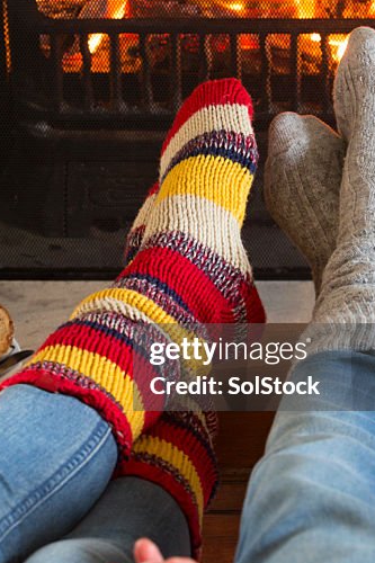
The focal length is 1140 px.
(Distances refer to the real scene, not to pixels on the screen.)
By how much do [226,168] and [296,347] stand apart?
1.17 ft

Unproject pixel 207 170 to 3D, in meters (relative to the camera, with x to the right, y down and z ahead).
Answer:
(0.02, -0.12, 1.18)

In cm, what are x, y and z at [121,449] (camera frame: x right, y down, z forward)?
(-5, 12, 82)

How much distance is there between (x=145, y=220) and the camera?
1239mm

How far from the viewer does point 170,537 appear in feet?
2.56

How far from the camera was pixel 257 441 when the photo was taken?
3.54 feet

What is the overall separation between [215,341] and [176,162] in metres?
0.25

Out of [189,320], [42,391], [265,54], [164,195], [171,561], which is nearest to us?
[171,561]

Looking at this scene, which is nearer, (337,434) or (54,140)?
(337,434)

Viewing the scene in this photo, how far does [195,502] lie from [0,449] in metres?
0.19

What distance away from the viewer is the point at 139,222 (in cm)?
126

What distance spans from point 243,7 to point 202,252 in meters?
0.52

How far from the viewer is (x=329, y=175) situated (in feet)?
4.04

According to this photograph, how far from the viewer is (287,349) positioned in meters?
1.25

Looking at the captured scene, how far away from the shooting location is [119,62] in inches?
58.9

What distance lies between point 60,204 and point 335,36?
437mm

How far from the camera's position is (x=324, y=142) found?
1.27 meters

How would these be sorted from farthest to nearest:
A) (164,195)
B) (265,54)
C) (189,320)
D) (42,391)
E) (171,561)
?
(265,54) > (164,195) > (189,320) > (42,391) > (171,561)

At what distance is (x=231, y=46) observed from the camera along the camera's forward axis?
146 cm

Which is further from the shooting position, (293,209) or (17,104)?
(17,104)

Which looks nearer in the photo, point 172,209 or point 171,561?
point 171,561

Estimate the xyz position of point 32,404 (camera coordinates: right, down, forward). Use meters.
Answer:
(-0.10, 0.08, 0.78)

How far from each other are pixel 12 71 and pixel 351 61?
46cm
